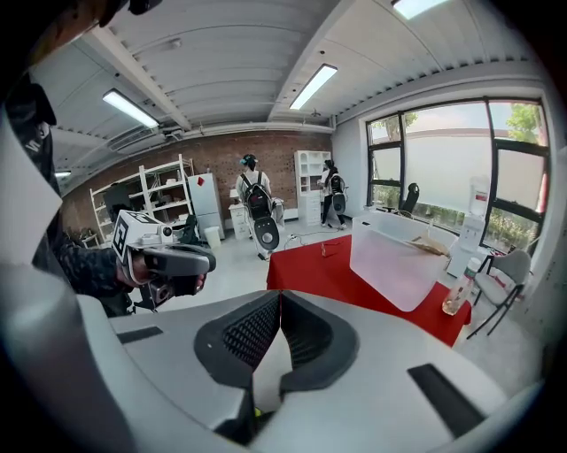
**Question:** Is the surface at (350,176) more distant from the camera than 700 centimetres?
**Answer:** no

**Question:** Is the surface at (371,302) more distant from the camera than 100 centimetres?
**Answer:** no

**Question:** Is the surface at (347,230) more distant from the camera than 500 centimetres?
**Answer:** no

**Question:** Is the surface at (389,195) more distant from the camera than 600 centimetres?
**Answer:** no

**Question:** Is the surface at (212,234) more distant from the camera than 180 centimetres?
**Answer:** yes

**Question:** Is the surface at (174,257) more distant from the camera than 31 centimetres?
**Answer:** no

